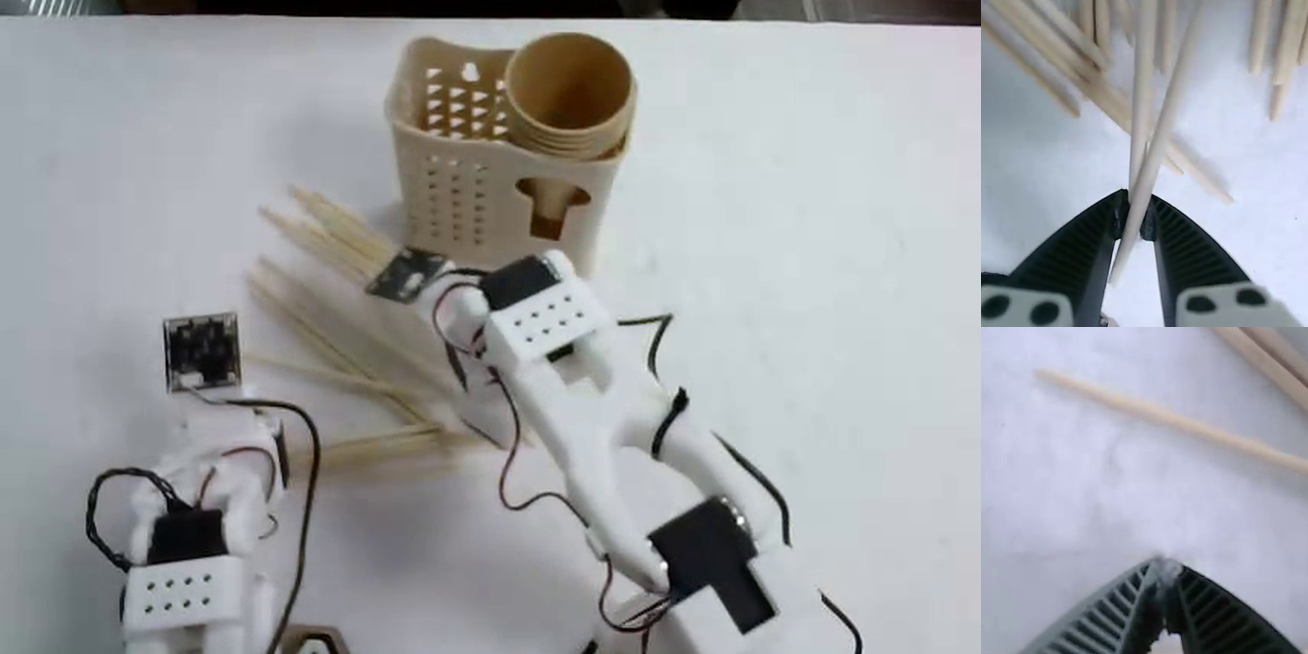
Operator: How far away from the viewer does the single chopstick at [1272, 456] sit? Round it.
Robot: About 15 cm
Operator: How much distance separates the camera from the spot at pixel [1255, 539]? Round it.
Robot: About 14 cm
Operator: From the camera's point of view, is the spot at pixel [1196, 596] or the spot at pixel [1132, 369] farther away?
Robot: The spot at pixel [1132, 369]
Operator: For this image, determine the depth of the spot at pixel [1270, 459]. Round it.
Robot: About 15 cm
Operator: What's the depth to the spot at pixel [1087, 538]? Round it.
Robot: About 15 cm
